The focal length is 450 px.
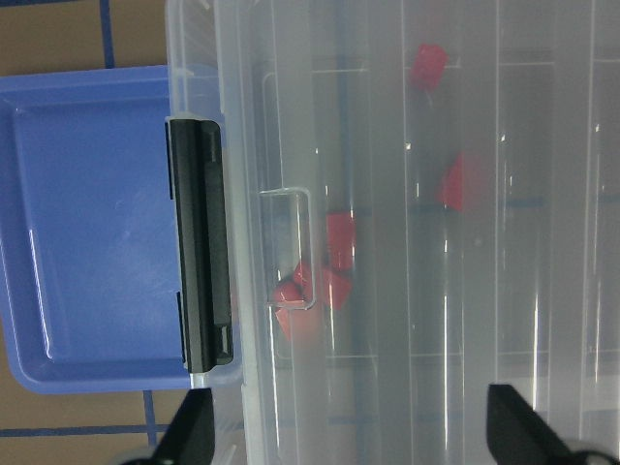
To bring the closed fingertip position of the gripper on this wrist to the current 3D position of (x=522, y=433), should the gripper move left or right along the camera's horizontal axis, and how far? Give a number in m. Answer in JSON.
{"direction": "right", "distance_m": 0.043}

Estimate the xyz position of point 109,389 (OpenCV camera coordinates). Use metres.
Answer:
(-0.224, 0.172, 0.497)

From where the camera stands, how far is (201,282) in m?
0.317

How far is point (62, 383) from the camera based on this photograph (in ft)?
1.626

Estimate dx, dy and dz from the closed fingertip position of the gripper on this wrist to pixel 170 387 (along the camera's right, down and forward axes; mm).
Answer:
(-168, 112, 335)

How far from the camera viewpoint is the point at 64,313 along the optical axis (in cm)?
50.4

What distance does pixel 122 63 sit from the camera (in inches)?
18.40

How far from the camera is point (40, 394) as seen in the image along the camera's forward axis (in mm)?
518

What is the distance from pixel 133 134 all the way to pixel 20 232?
6.47 inches

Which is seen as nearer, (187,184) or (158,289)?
(187,184)

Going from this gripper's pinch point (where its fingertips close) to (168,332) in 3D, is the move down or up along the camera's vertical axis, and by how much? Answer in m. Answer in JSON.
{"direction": "down", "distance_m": 0.053}

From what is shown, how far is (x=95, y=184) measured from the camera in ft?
1.587

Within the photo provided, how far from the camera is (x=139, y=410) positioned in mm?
518

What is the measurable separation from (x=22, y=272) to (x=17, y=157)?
0.125 meters

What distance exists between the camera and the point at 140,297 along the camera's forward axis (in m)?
0.499

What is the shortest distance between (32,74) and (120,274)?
0.230 meters

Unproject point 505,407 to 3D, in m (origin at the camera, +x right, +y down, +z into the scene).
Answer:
(0.056, 0.050, 0.130)

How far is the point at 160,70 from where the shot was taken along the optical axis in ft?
1.448

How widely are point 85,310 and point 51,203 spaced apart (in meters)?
0.123

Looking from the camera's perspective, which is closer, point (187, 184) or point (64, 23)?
point (187, 184)

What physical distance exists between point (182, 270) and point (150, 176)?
8.08 inches

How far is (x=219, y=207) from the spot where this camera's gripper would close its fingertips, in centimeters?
19.3

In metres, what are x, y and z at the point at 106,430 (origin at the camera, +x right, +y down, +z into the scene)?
(-0.241, 0.229, 0.523)

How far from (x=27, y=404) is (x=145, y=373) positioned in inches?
6.10

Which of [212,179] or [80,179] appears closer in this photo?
[212,179]
